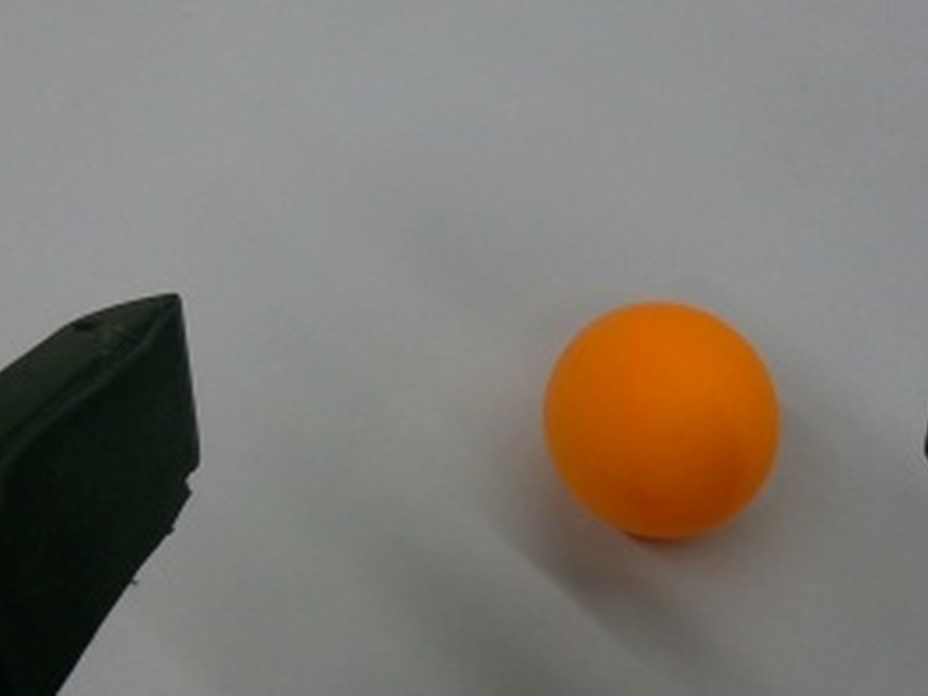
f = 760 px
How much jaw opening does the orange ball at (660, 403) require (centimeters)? 3.7 centimeters
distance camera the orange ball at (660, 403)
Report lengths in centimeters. 11.5 centimeters
